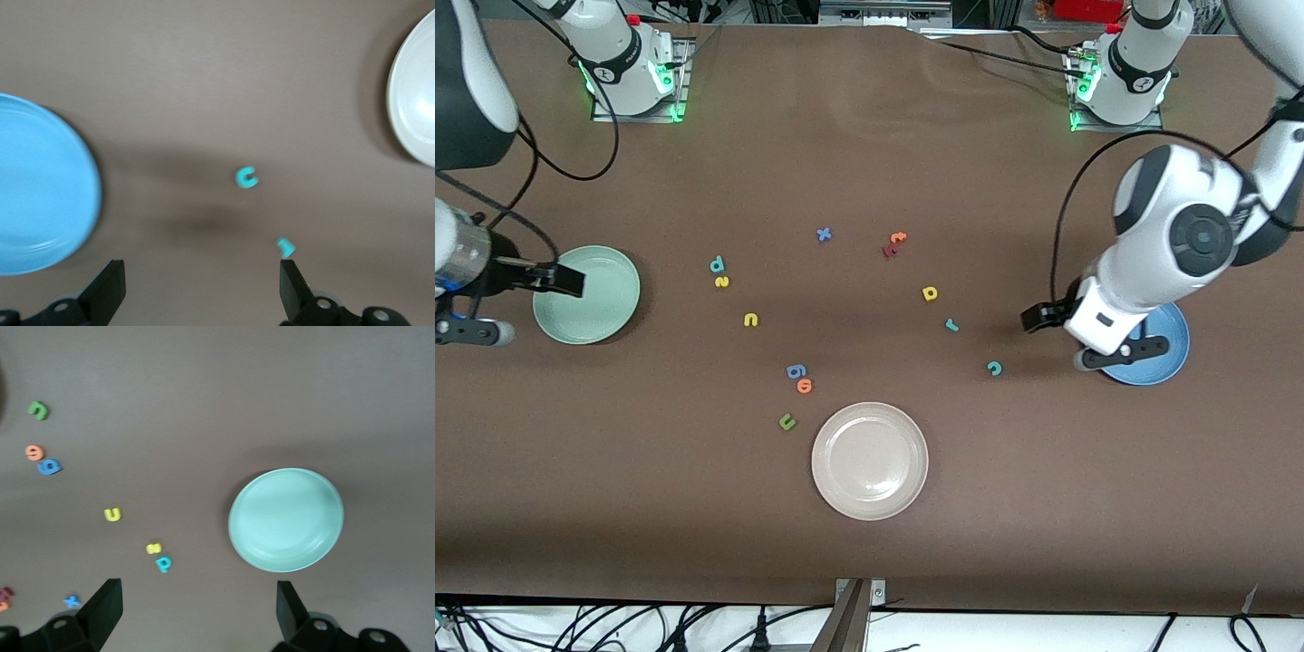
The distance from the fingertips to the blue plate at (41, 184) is 240 mm.
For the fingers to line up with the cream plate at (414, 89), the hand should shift 247 mm right.
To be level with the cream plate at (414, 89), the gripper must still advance 166 mm.
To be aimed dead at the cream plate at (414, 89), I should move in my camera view up.
